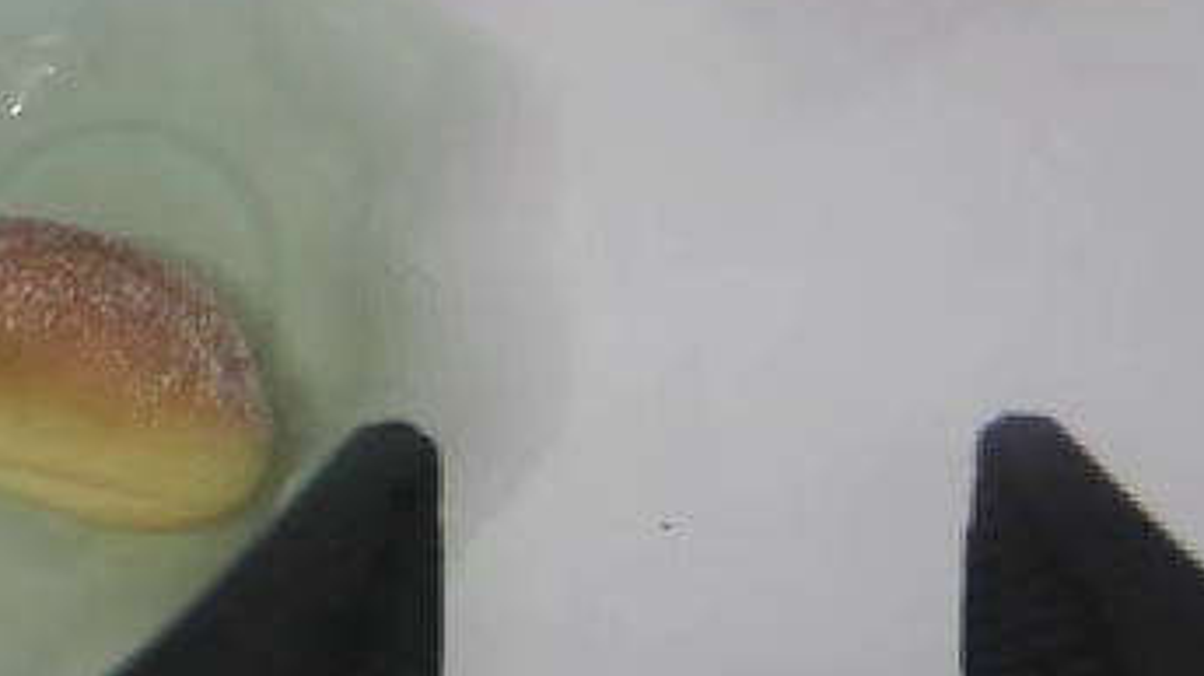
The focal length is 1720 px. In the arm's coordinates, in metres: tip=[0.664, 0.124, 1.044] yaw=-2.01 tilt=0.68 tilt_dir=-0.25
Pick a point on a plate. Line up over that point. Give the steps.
Plate: pixel (162, 50)
Going straight down, the gripper lands at: (870, 597)
Error right in the image: about -0.176 m
Error up in the image: about 0.132 m
Image right, in the arm's axes = (cos(yaw), sin(yaw)) = (cos(-2.01), sin(-2.01)) = (-0.425, -0.905)
Image up, in the arm's axes = (-sin(yaw), cos(yaw)) = (0.905, -0.425)
Move = error right * image right + error up * image up = -0.176 * (-0.425, -0.905) + 0.132 * (0.905, -0.425) = (0.194, 0.103) m
Target = tip + move = (0.664, 0.124) + (0.194, 0.103) = (0.858, 0.227) m
Length of the move = sqrt(0.194^2 + 0.103^2) = 0.220 m
Lined up already (within 0.02 m)? 0.220 >= 0.02, so no
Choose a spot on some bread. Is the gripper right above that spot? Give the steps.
Bread: pixel (15, 355)
Going straight down, the gripper lands at: (870, 597)
Error right in the image: about -0.177 m
Error up in the image: about 0.047 m
Image right, in the arm's axes = (cos(yaw), sin(yaw)) = (cos(-2.01), sin(-2.01)) = (-0.425, -0.905)
Image up, in the arm's axes = (-sin(yaw), cos(yaw)) = (0.905, -0.425)
Move = error right * image right + error up * image up = -0.177 * (-0.425, -0.905) + 0.047 * (0.905, -0.425) = (0.118, 0.140) m
Target = tip + move = (0.664, 0.124) + (0.118, 0.140) = (0.782, 0.264) m
Length of the move = sqrt(0.118^2 + 0.140^2) = 0.183 m
Lined up (within 0.02 m)? 0.183 >= 0.02, so no
